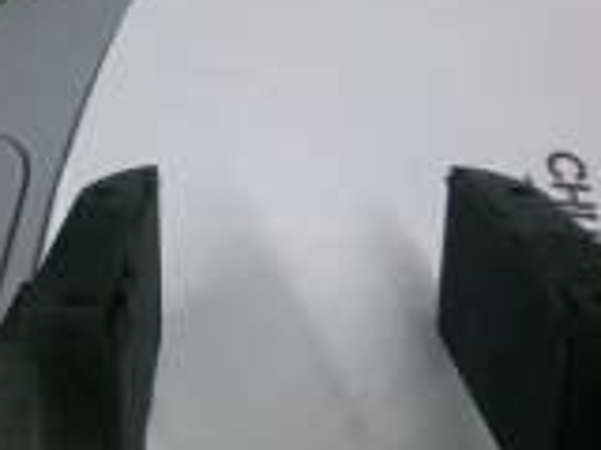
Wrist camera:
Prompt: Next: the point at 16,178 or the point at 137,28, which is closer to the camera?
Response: The point at 16,178 is closer to the camera.

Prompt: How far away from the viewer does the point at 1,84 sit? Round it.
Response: Approximately 6 inches.

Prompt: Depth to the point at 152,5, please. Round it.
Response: 6 inches or so.

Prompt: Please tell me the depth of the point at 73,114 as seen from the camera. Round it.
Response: 5 inches or so.

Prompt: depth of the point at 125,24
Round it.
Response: I'd say 6 inches.

